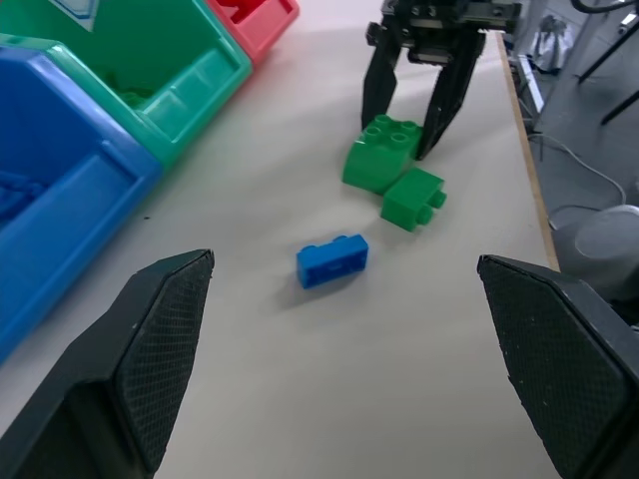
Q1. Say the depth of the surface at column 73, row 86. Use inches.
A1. The surface at column 73, row 86 sits about 6.6 inches away.

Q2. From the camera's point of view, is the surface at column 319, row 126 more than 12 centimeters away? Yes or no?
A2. Yes

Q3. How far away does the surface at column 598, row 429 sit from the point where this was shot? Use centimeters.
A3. The depth is 6.1 centimeters.

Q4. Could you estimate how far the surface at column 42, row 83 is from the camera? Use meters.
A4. About 0.161 meters.

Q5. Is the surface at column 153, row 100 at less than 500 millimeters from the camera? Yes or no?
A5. Yes

